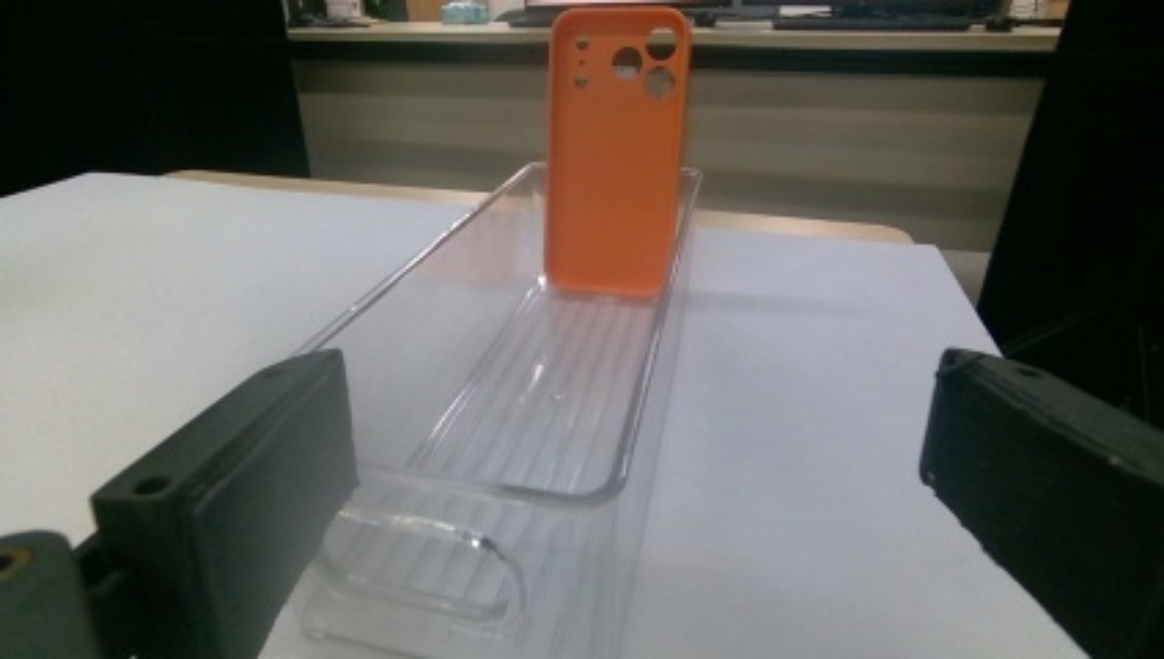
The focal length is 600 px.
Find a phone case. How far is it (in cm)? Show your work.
Pixel: (619, 48)
Edge pixels: (550, 144), (681, 154)
Size in pixels = sqrt((681 - 550)^2 + (154 - 144)^2) = 131 px
True size: about 7.4 cm
Depth = focal length * true size / size in pixels = 600 * 7.4 / 131 = 33.9 cm
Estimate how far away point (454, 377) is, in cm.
27.2
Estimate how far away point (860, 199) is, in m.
1.46
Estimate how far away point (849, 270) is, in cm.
38.6
